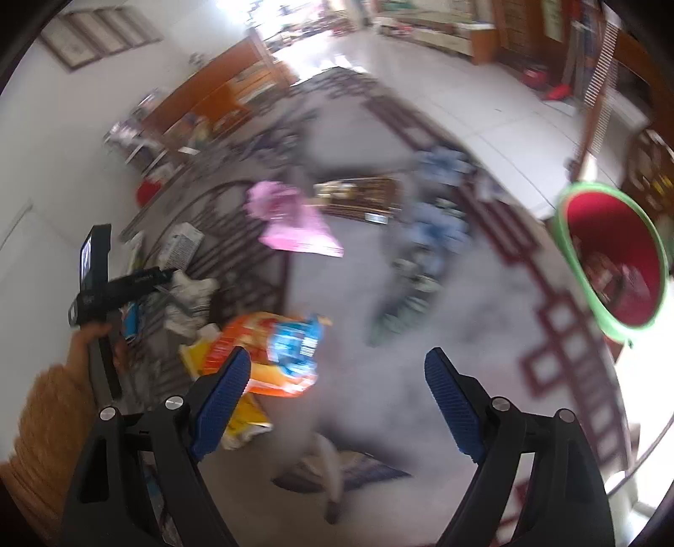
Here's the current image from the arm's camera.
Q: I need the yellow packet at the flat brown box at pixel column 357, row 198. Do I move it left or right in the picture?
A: Right
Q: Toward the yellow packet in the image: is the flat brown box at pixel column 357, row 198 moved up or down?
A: Down
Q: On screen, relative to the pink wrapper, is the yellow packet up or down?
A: Down
